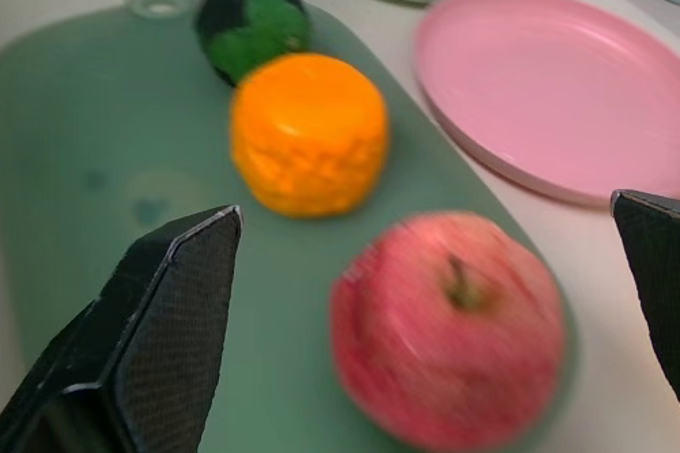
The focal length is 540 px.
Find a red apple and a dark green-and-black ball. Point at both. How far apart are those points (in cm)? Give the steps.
Red apple: at (449, 331), depth ≈ 15.8 cm
Dark green-and-black ball: at (252, 19), depth ≈ 26.6 cm
Offset across the image ≈ 15.0 cm
Depth offset = 26.6 − 15.8 = 10.8 cm
Total distance = √(offset across the image² + depth offset²) = √(15.0² + 10.8²) = 18.5 cm
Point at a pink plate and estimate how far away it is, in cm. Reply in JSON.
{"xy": [554, 93], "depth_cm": 35.3}
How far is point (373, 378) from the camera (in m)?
0.165
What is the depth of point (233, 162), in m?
0.267
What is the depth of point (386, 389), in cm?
16.2
